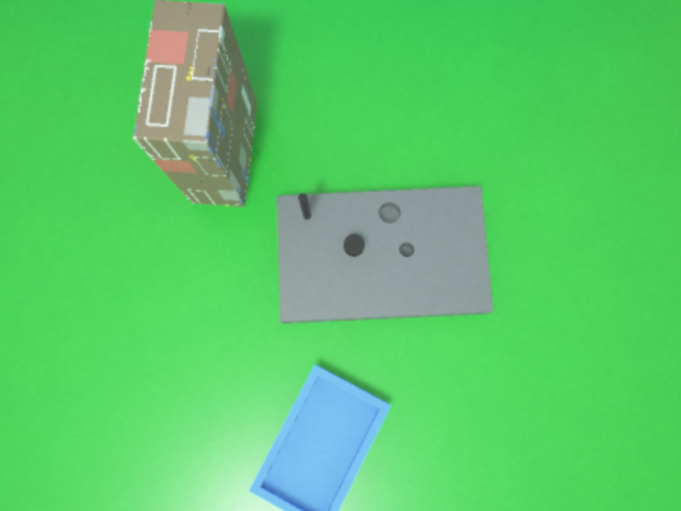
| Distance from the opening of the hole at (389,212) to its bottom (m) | 0.009 |
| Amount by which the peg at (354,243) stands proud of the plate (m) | 0.008 |
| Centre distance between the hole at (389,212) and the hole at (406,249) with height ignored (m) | 0.027 |
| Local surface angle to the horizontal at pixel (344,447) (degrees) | 0 |
